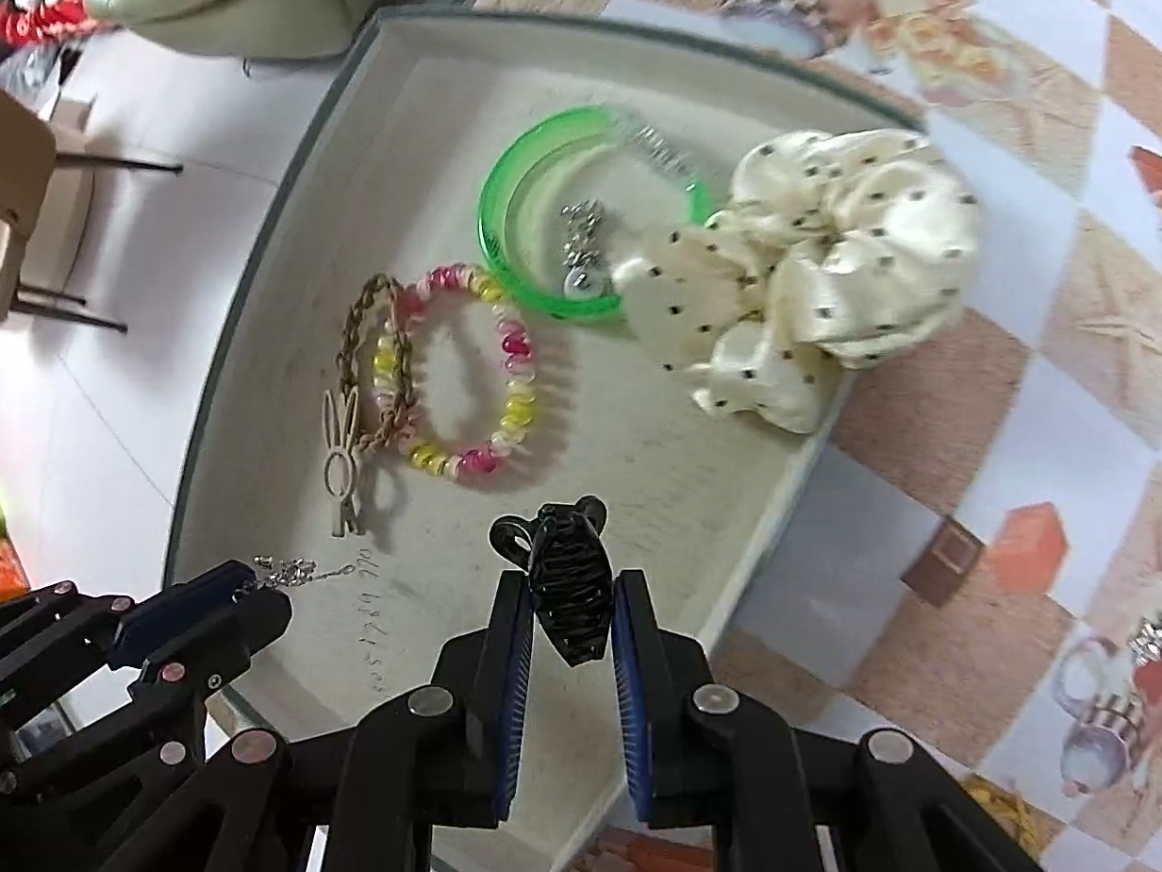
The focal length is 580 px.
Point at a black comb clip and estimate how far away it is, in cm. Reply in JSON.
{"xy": [559, 552], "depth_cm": 12.1}
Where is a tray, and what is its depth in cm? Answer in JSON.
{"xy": [433, 92], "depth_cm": 21.0}
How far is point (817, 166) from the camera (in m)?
0.123
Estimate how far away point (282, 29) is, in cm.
69.7
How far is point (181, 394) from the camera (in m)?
1.088
